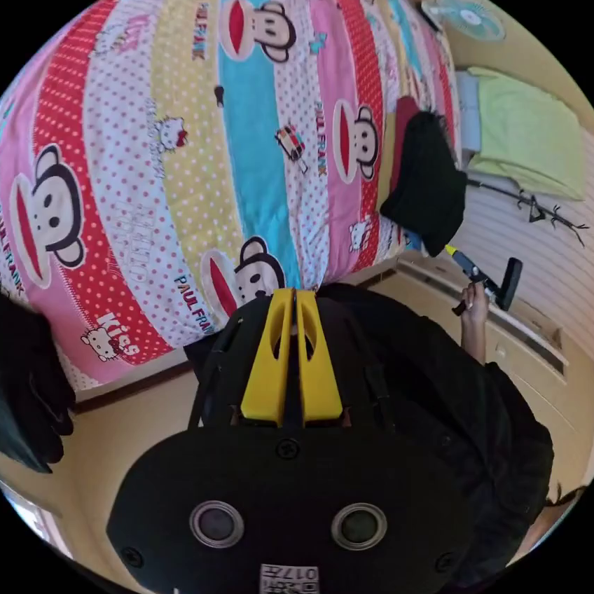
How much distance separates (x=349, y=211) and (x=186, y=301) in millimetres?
397

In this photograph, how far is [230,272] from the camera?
337mm

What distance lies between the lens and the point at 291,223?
37.1 centimetres

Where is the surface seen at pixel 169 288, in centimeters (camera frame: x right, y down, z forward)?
(-21.0, -1.4, 28.4)

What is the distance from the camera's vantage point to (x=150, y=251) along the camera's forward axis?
244mm

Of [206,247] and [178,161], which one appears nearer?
[178,161]

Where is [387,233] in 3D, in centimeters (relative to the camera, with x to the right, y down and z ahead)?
(28.0, -19.6, 55.6)

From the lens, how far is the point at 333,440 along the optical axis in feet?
0.157

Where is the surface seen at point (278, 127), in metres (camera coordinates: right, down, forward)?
(-0.033, -0.294, 0.267)

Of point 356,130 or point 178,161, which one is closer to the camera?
point 178,161

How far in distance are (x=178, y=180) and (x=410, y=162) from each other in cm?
52.5

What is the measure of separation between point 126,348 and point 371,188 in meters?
0.650

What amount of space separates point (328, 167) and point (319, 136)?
2.68 inches

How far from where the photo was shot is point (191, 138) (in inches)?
7.94

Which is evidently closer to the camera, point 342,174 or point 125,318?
point 125,318

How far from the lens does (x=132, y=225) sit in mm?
212

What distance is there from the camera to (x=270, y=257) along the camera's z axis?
369 mm

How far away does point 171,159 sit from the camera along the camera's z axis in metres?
0.202

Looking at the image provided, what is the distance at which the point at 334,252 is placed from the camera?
17.56 inches

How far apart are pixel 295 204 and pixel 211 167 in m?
0.175

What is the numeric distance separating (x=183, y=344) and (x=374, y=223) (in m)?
0.554
